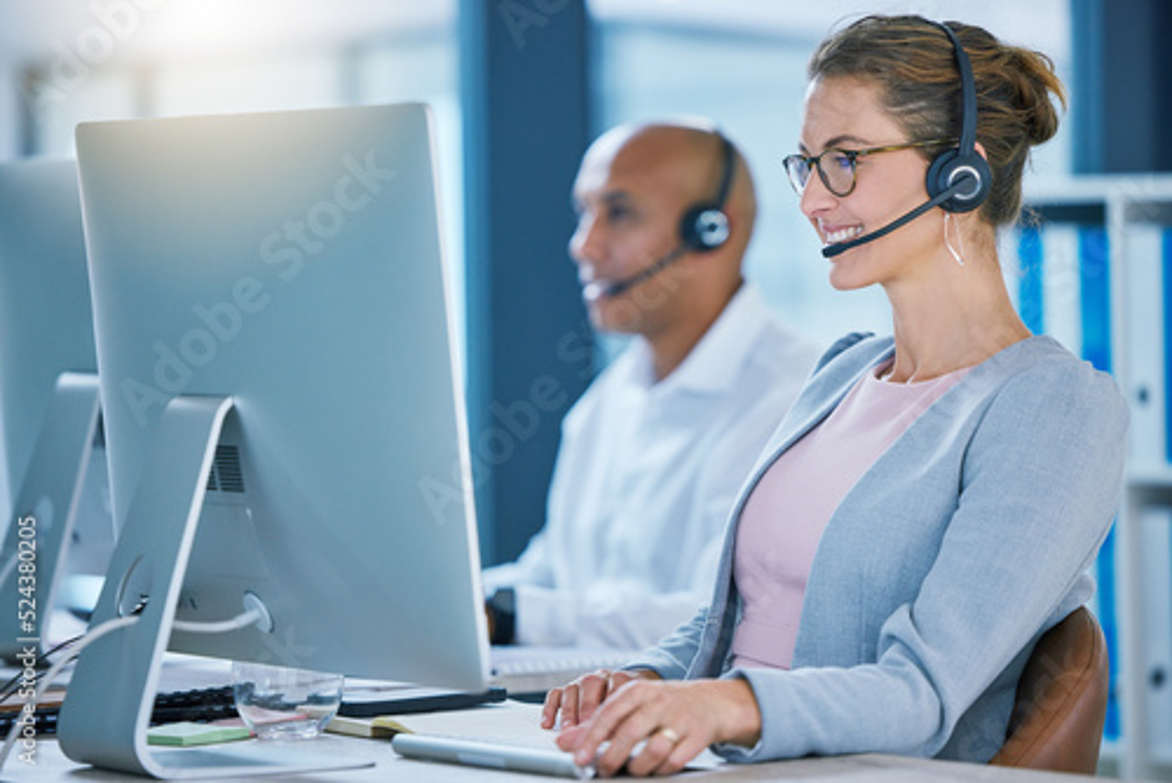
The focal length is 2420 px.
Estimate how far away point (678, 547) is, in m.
3.666
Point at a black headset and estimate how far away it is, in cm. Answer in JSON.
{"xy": [964, 148], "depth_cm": 243.3}
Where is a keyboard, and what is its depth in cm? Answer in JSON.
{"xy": [549, 666], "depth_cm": 279.9}
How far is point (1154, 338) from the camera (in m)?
3.855
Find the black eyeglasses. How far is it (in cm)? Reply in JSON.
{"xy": [840, 165], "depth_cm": 246.6}
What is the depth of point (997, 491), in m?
2.253
